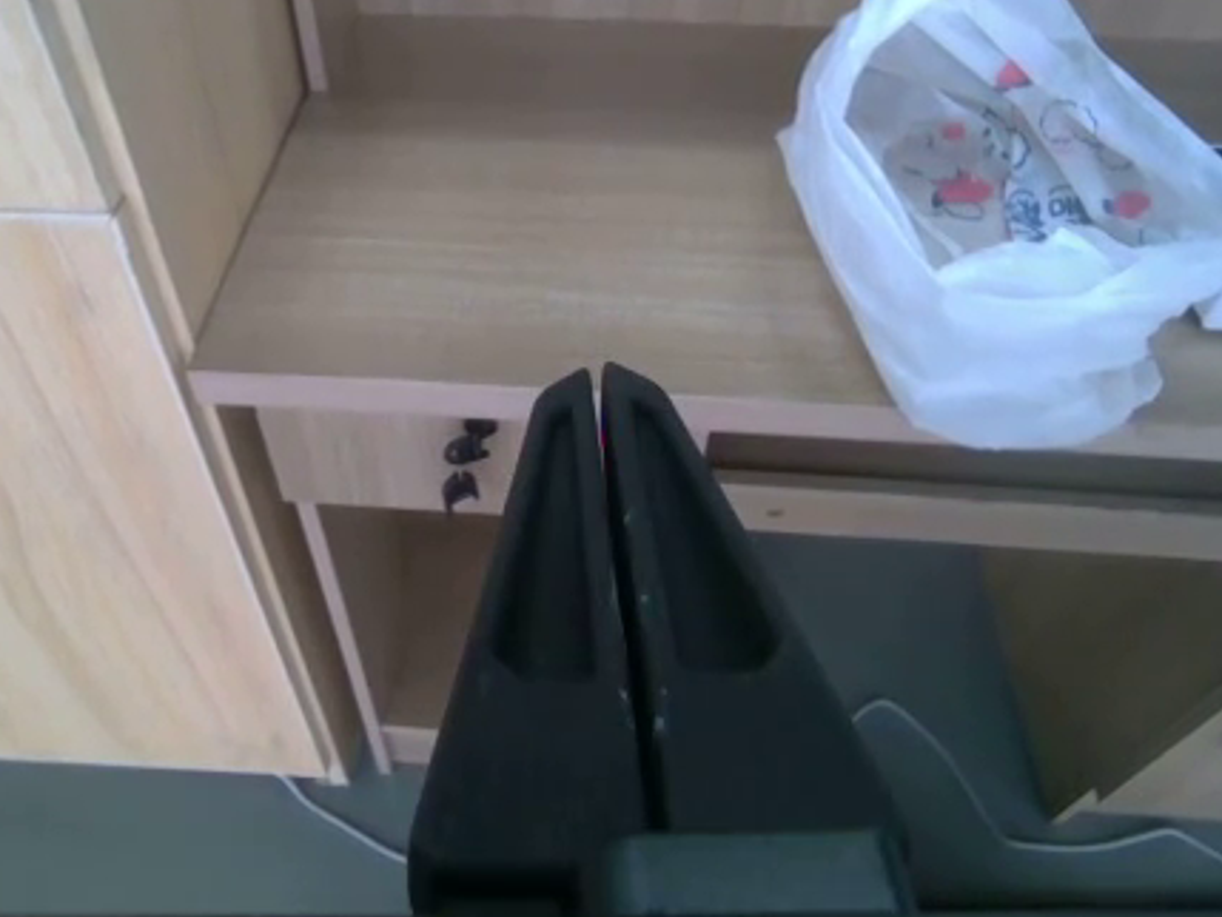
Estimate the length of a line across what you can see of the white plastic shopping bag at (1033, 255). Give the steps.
True span ≈ 29.6 cm
Edges: (829, 36), (1158, 388)
Apparent span = √((1158 - 829)² + (388 - 36)²) = 482 px
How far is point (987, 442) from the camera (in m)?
0.522
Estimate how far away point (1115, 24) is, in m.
0.809
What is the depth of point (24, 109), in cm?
43.8
